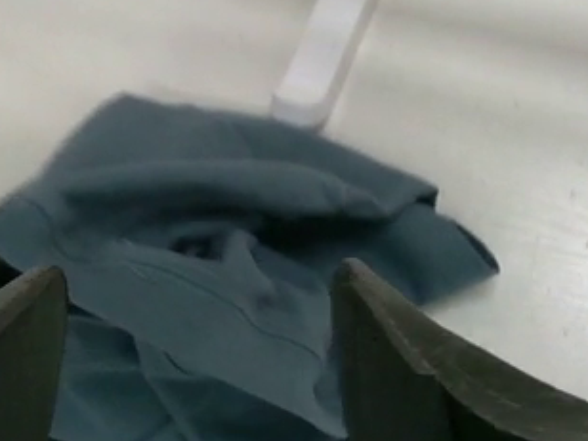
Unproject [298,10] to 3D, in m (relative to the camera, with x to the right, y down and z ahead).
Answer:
(0.003, -0.134, 0.478)

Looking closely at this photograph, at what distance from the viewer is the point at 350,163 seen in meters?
0.39

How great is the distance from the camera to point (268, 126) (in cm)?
41.1

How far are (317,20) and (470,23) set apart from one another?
0.290 ft

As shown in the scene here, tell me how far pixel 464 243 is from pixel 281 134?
11.1cm

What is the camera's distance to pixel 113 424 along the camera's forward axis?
36.1cm

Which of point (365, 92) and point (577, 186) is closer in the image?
point (577, 186)

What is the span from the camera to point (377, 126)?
440 mm

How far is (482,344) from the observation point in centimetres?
39.1

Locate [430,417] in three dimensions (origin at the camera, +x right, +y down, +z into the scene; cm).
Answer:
(1.4, 2.0, 8.0)

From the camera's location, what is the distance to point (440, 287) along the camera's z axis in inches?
14.98

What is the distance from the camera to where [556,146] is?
41.0 cm

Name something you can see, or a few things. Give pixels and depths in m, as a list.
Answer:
- t-shirt (220, 365): 0.272 m

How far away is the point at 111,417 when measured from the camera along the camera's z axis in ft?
1.18

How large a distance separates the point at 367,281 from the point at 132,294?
5.67 inches

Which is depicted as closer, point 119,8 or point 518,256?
point 518,256

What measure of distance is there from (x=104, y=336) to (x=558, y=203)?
0.24 m

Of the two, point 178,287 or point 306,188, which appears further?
point 306,188
